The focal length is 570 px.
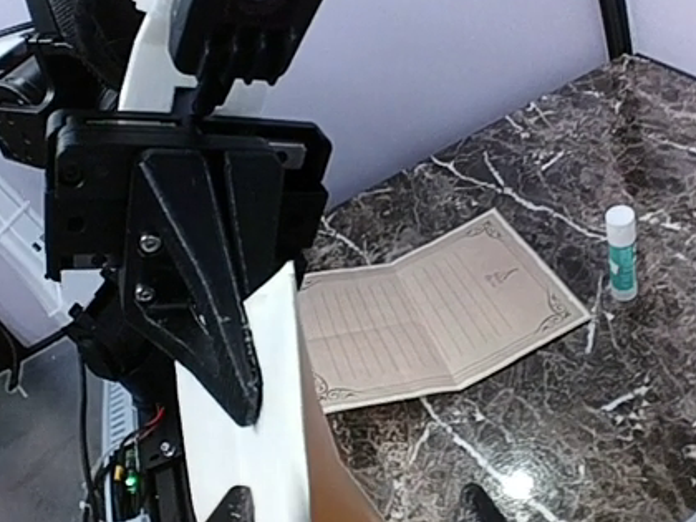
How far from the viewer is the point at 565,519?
34.0 centimetres

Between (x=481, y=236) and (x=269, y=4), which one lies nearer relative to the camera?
(x=269, y=4)

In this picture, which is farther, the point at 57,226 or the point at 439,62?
the point at 439,62

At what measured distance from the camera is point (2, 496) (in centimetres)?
53.4

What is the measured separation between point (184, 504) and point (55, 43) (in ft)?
1.284

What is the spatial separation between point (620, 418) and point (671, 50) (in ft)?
1.854

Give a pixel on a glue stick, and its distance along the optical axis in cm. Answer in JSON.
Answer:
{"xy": [620, 252], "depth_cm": 41.1}

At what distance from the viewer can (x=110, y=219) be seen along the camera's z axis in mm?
174

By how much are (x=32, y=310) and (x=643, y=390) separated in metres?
0.733

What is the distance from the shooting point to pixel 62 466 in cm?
53.9

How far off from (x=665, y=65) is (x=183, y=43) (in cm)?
78.4

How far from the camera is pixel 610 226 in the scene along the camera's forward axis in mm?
402

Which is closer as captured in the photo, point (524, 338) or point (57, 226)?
point (57, 226)

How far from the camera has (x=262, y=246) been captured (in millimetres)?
161

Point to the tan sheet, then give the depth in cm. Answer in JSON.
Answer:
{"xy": [435, 312], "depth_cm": 52.5}

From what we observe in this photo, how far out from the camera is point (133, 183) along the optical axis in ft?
0.522

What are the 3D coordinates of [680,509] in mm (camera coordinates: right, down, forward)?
(218, 168, 308)

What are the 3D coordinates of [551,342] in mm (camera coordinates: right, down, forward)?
(168, 69, 450)

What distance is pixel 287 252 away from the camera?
222mm
